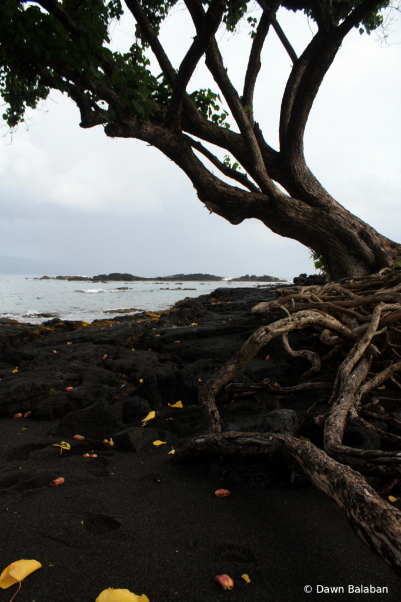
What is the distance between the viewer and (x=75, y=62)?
4703mm

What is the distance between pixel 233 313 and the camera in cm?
800

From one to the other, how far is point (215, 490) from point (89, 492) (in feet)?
2.66

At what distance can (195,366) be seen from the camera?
3.96m

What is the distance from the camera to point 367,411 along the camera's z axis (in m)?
2.28

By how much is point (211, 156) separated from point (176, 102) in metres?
1.84

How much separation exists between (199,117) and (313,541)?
7.21 metres

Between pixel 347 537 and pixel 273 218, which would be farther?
pixel 273 218

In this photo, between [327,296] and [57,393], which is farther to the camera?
[327,296]

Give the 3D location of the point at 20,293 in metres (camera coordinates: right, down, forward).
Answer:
(-15.39, -0.68, 25.69)

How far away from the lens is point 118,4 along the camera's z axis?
6035mm

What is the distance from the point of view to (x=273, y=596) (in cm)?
120

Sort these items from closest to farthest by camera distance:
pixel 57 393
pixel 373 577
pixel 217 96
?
pixel 373 577, pixel 57 393, pixel 217 96

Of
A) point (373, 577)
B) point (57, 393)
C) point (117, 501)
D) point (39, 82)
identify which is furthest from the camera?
point (39, 82)

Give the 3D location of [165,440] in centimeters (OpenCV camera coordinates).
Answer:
(-31, 125, 270)

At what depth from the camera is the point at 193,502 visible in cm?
179

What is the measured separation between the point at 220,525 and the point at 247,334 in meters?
3.66

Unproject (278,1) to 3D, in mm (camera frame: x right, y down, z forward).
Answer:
(1581, -6033, 6059)

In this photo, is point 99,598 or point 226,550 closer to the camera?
point 99,598

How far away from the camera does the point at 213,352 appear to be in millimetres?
4516

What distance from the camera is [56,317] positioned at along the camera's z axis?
12.6 metres

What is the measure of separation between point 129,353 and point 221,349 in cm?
161

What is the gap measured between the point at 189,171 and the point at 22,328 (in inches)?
233
